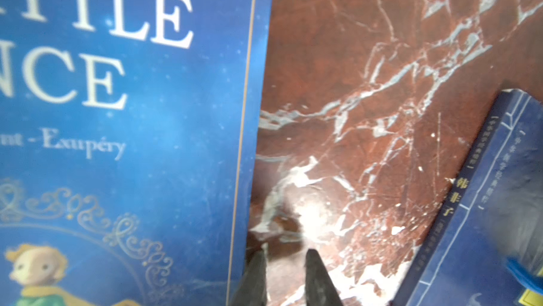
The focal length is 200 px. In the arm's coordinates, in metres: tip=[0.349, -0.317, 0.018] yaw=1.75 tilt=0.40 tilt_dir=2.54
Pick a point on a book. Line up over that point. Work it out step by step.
Book: pixel (132, 51)
Spot straight below the gripper: (282, 250)
Gap right in the image ≈ -0.050 m
Gap up in the image ≈ 0.082 m
Image right, in the arm's axes = (cos(yaw), sin(yaw)) = (cos(1.75), sin(1.75)) = (-0.178, 0.984)
Image up, in the arm's axes = (-sin(yaw), cos(yaw)) = (-0.984, -0.178)
Move = gap right × image right + gap up × image up = -0.050 × (-0.178, 0.984) + 0.082 × (-0.984, -0.178) = (-0.072, -0.064) m
Goal = tip + move = (0.349, -0.317) + (-0.072, -0.064) = (0.277, -0.381) m
Length of the move = √((-0.072)² + (-0.064)²) = 0.096 m
Lined up already (within 0.02 m)? 0.096 ≥ 0.02, so no
